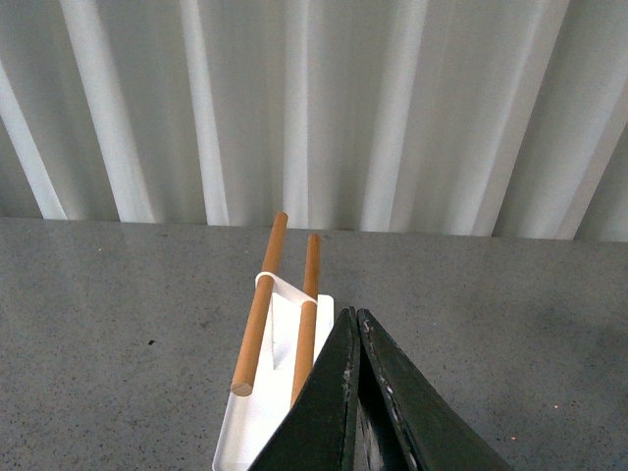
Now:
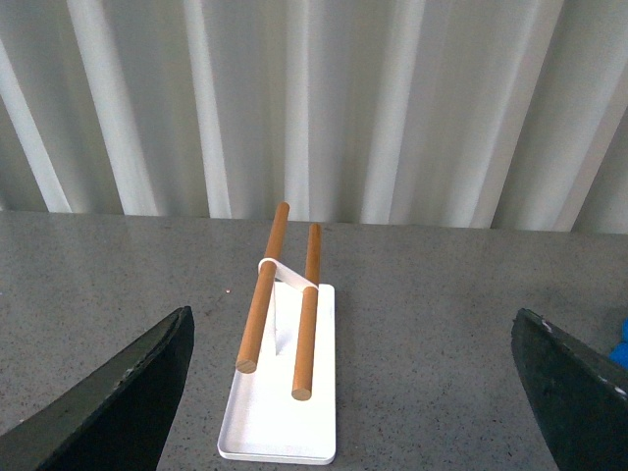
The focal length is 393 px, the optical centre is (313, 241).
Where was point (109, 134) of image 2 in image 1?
[104, 140]
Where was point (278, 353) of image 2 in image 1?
[275, 367]
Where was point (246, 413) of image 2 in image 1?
[243, 432]
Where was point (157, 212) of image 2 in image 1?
[153, 219]
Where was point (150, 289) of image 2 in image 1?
[145, 300]
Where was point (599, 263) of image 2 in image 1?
[602, 272]
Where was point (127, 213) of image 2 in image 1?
[123, 220]
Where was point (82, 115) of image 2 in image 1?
[78, 120]
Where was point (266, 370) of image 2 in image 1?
[263, 386]
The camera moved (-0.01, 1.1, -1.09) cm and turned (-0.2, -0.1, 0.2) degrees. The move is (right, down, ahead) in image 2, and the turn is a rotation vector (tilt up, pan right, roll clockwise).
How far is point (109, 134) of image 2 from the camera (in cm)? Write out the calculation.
In image 1: (104, 140)
Lens distortion: small
Corrected for the turn = (104, 140) rotated by (0.2, 0.1, -0.2) degrees = (104, 139)
Disparity in x = 104 - 109 = -5 px, too small to triangulate
Estimated depth ≈ 61.7 cm
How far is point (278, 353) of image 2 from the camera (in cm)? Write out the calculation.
In image 1: (275, 367)
Lens distortion: small
Corrected for the turn = (275, 367) rotated by (0.2, 0.1, -0.2) degrees = (276, 366)
Disparity in y = 366 - 353 = 13 px
Pixels from centre = 366 - 241 = 125 px
Depth = (focal length × move down - pixels from centre × move ahead) / disparity = (393 × 1.1 - 125 × (-1.09)) / 13 = (432.3 - (-136.25)) / 13 = 568.55 / 13 = 43.7 cm
